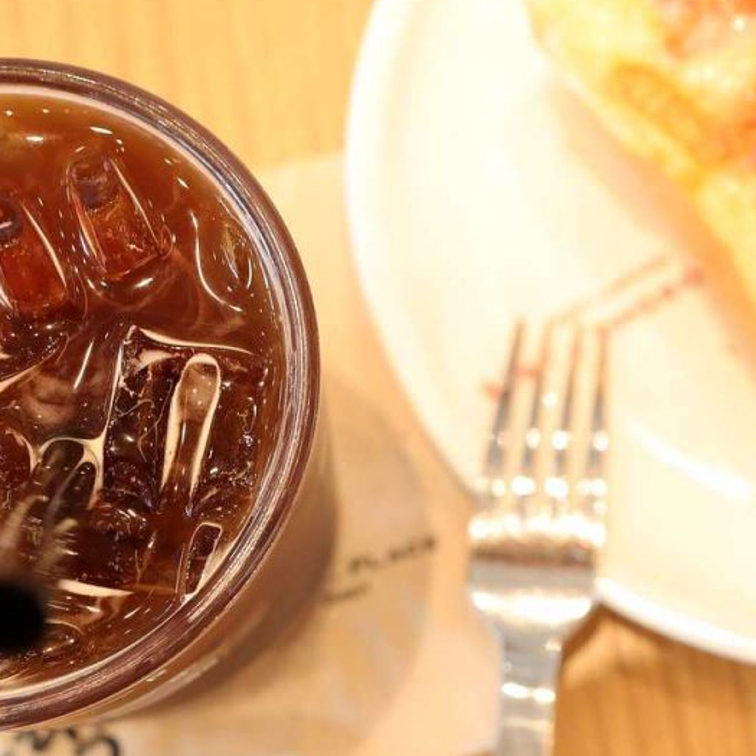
The fork tine at column 598, row 437 measures 0.3 cm across.
